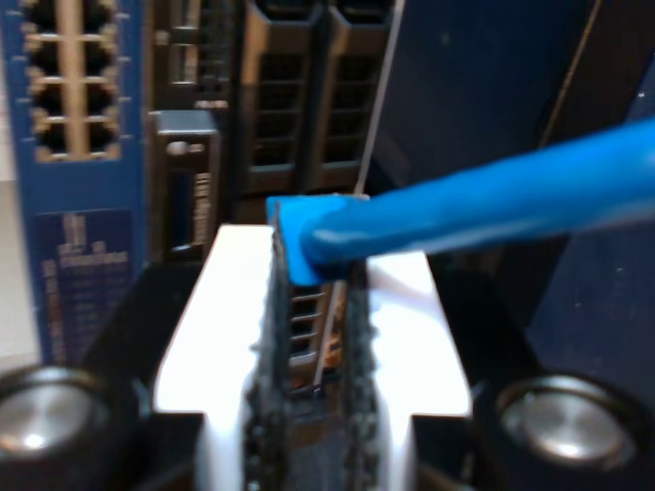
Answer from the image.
Question: Tell me how far into the scene the spot at (144, 167) sits, measured from the camera. Measure in cm. No need to be exact. Number only.
Answer: 23

Question: Tell me how far into the scene the spot at (349, 47) sits, measured from the camera. Measure in cm. No need to be exact. Number only.
Answer: 22

Question: Tell me how far into the scene the spot at (106, 46) sits, measured from the camera. Measure in cm. No need to be exact. Number only.
Answer: 20

Question: Tell me how far into the scene the spot at (342, 131) sits, measured from the camera. Measure in cm. No need to be exact. Number only.
Answer: 24

Question: Tell me how far into the scene the spot at (88, 79) sits, measured from the camera. Measure in cm. No need to be exact. Number only.
Answer: 21

Question: Tell me how far into the scene the spot at (161, 229) sits, measured from the camera. Measure in cm. No need to be exact. Number only.
Answer: 22

Question: Compute the norm of the vector from the spot at (144, 167) to the spot at (88, 79). Measure in cm. No need to be exact. Number only.
Answer: 4

